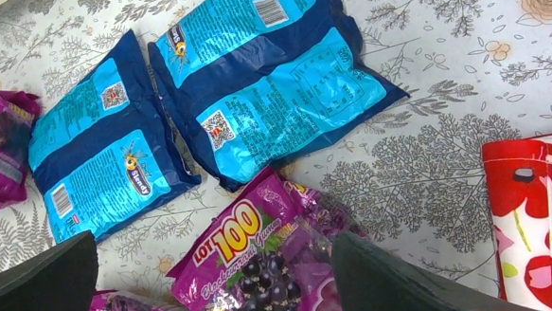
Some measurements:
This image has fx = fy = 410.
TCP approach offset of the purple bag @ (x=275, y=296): 4.8 cm
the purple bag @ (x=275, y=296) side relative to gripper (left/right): Right
